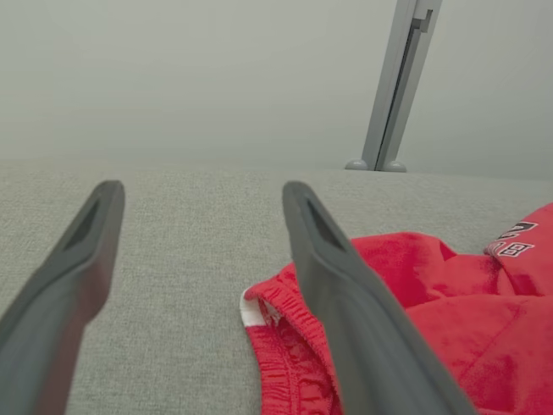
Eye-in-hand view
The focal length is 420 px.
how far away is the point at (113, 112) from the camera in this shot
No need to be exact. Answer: 27 inches.
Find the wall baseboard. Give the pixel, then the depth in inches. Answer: I can't find the wall baseboard in this picture.
